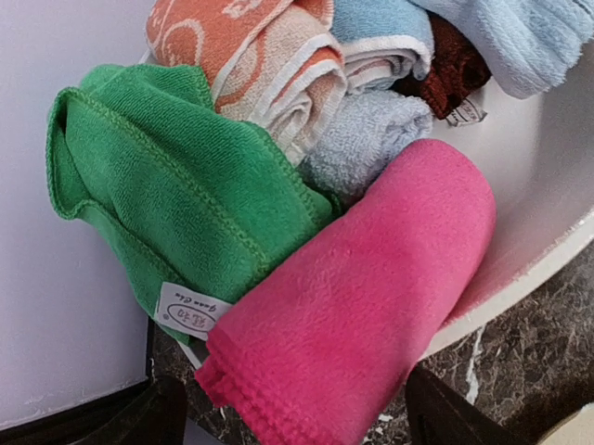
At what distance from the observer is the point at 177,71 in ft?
0.430

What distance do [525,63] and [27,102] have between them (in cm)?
33.2

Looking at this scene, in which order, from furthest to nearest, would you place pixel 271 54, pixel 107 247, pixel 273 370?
1. pixel 107 247
2. pixel 271 54
3. pixel 273 370

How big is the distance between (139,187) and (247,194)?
0.047 meters

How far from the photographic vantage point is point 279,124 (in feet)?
0.465

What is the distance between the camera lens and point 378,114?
0.143m

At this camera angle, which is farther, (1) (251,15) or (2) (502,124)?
(2) (502,124)

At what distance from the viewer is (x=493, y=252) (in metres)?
0.138

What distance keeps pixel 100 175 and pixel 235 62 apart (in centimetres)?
8.0

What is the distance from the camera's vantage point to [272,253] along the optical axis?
0.136 meters

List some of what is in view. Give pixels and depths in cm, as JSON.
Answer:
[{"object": "dark brown cloth", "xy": [454, 64], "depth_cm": 13.4}]

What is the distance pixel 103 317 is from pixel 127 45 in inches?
11.33

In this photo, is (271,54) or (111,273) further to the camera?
(111,273)

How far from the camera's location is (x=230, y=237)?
130 millimetres

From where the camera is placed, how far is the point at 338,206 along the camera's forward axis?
168mm

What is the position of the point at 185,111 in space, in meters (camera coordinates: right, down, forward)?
(-0.045, -0.048, 0.127)

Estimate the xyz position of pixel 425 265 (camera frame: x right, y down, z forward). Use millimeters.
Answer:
(51, 16, 112)

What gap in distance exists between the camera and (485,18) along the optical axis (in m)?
0.104
